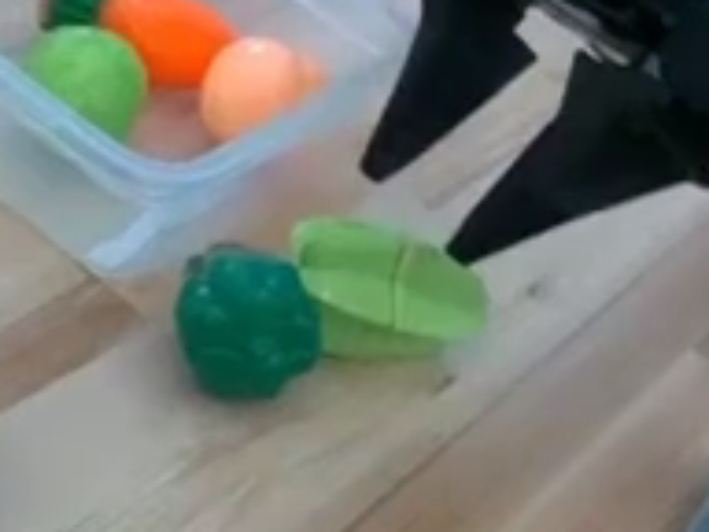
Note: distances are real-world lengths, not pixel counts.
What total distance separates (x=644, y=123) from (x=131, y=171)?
15.1cm

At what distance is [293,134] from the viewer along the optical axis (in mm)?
414

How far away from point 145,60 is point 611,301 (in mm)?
212

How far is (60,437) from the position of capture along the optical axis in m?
0.37

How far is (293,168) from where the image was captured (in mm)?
512

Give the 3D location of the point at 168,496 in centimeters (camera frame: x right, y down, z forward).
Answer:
(-5.8, 7.1, 36.6)

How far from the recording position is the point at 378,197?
0.52m

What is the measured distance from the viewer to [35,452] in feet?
1.18

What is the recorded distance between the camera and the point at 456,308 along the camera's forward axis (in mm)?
440

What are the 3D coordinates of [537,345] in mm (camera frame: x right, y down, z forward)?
(66, 31, 483)

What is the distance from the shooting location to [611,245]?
21.57 inches

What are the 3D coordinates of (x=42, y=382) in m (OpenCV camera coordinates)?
(-0.102, 0.037, 0.380)

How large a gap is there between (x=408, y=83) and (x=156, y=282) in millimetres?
113

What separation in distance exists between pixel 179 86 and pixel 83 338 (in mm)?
146

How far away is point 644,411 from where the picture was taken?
0.47 meters

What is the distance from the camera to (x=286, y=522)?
37.6 cm

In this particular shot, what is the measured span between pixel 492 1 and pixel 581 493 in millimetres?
172
